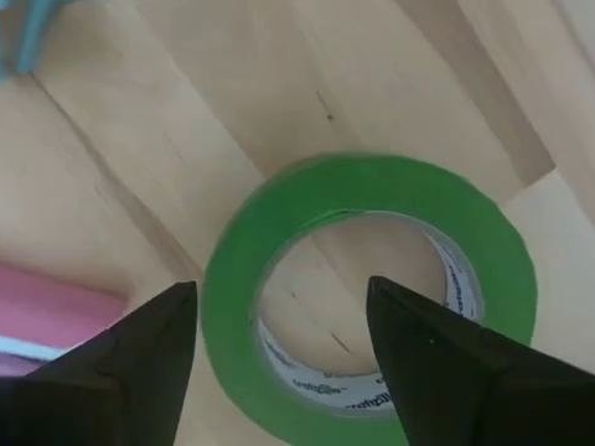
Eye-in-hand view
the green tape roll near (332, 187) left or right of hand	right
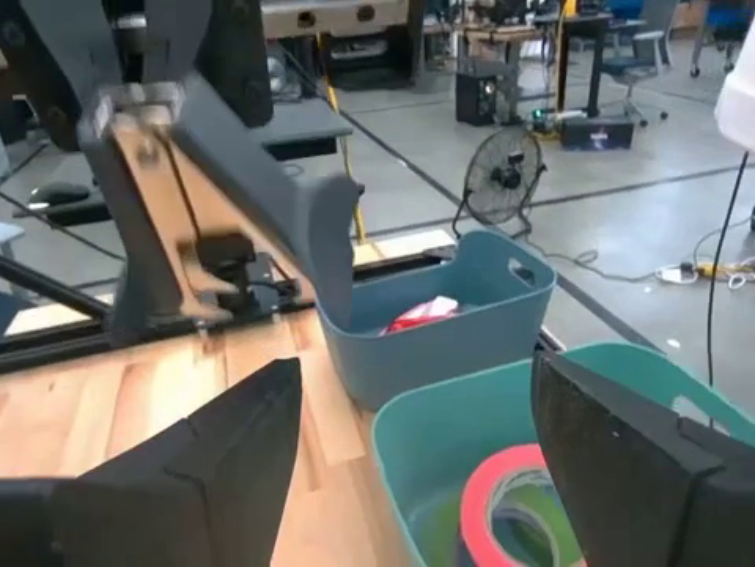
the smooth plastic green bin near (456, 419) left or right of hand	right
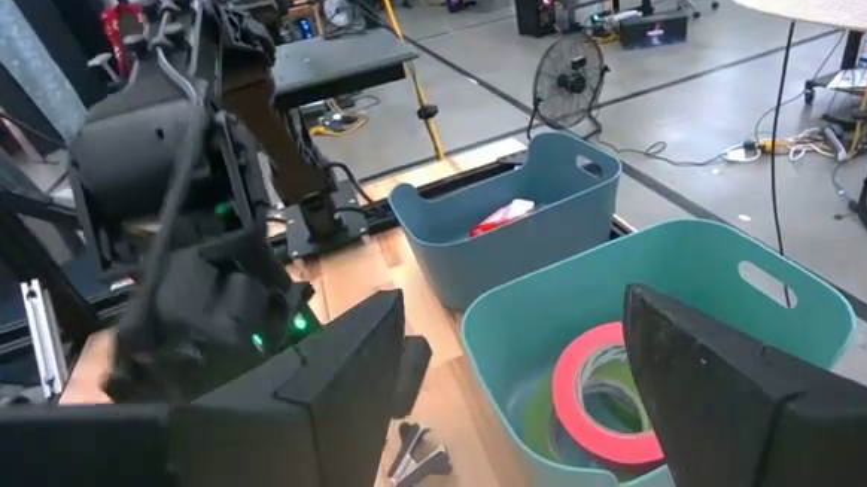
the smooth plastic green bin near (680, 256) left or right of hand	right
